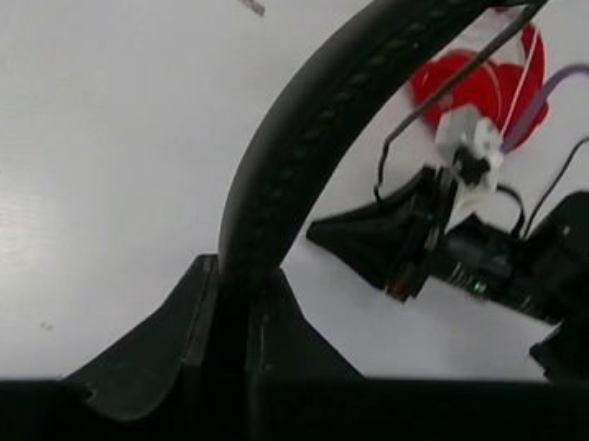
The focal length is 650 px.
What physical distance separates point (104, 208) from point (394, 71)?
453mm

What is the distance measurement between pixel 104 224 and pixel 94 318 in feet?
0.248

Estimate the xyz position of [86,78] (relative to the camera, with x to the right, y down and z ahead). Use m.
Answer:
(-0.174, -0.119, 0.528)

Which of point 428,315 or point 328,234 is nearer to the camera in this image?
point 328,234

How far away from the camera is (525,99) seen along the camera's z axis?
61.7 cm

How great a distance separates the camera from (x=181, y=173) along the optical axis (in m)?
0.553

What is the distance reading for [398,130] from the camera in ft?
2.081

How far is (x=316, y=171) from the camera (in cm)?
10.9

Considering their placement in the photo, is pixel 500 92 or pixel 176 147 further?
pixel 500 92

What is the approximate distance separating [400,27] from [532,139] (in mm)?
662

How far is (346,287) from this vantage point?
604 millimetres

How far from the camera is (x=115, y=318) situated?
1.700ft

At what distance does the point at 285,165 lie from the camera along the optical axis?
108 mm

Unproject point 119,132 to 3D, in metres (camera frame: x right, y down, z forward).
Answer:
(-0.147, -0.074, 0.535)

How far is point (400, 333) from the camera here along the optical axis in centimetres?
62.2

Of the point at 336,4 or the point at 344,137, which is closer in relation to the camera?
the point at 344,137

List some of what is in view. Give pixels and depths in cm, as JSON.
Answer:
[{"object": "headband", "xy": [349, 81], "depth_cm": 10.4}]

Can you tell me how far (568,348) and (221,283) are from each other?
0.415m
